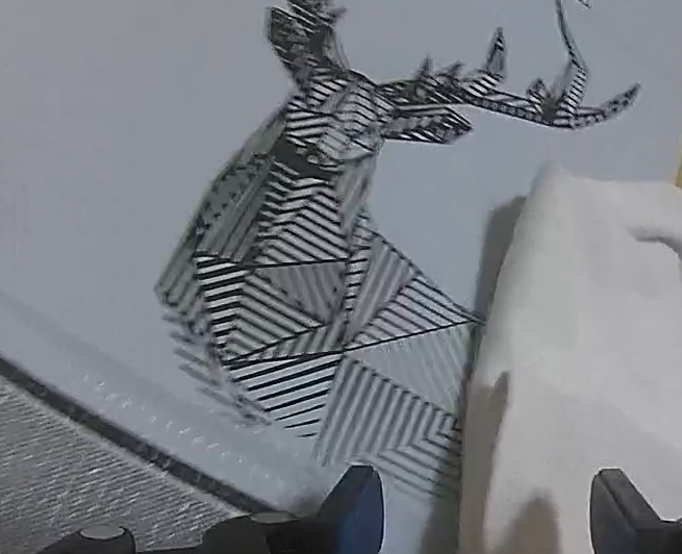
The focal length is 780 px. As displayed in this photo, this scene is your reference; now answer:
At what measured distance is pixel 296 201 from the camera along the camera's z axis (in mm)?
231

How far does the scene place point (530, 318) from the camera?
21.8cm

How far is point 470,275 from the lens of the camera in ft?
0.78

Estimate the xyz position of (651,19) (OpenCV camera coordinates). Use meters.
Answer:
(0.141, -0.123, 0.329)

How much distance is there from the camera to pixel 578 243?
0.23 m

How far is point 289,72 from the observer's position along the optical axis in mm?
250

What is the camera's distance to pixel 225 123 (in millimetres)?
235

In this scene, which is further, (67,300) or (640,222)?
(640,222)

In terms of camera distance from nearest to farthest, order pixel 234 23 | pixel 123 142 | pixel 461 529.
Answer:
pixel 461 529
pixel 123 142
pixel 234 23

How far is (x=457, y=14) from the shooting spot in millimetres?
287

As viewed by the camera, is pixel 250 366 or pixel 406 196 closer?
pixel 250 366

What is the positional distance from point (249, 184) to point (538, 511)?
0.405 ft

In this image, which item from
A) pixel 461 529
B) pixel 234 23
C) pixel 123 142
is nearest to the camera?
pixel 461 529

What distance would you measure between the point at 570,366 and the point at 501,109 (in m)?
0.10

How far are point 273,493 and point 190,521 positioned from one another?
0.02 metres

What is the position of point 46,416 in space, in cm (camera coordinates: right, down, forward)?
(-7.6, 3.4, 18.5)

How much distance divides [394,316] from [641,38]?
0.19 meters

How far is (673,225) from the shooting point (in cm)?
24.1

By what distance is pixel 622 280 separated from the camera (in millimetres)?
233

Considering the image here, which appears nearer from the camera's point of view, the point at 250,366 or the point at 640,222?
the point at 250,366

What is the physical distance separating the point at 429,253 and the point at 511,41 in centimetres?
10.7

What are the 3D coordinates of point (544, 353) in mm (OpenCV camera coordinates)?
(57, 22, 214)

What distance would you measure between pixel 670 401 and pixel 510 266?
0.07m
